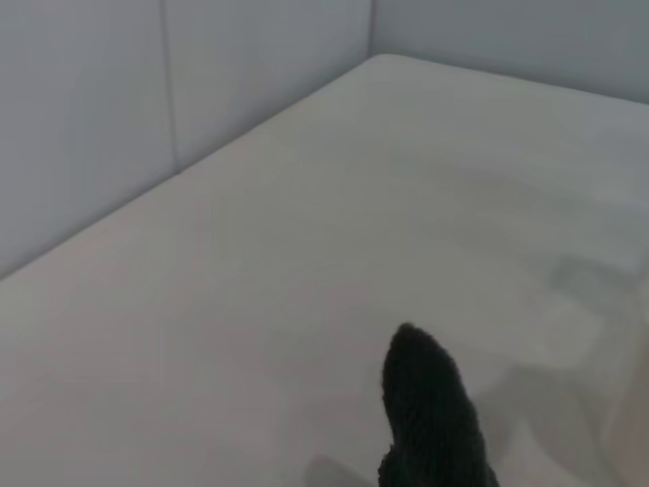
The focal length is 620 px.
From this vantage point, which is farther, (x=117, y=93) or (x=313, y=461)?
(x=117, y=93)

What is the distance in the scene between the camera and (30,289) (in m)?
0.347

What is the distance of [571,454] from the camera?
277 mm

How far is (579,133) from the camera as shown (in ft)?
1.928

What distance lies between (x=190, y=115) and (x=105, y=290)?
178mm

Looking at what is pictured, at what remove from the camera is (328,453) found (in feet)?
0.883

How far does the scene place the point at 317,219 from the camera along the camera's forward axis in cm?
43.0

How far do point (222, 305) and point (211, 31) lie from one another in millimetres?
234

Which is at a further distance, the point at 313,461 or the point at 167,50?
the point at 167,50

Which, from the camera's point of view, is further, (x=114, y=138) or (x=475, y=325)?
(x=114, y=138)

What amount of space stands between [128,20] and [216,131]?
136 millimetres

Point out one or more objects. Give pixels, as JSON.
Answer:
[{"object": "rag", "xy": [431, 416]}]

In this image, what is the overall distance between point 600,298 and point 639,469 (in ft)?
0.462

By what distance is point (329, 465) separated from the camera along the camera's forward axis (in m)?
0.264

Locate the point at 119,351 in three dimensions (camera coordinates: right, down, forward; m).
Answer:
(-0.100, 0.053, 0.313)

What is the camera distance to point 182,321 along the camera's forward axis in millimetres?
334

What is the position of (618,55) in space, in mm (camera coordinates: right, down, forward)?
(320, -203, 664)

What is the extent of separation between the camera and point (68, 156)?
377 mm
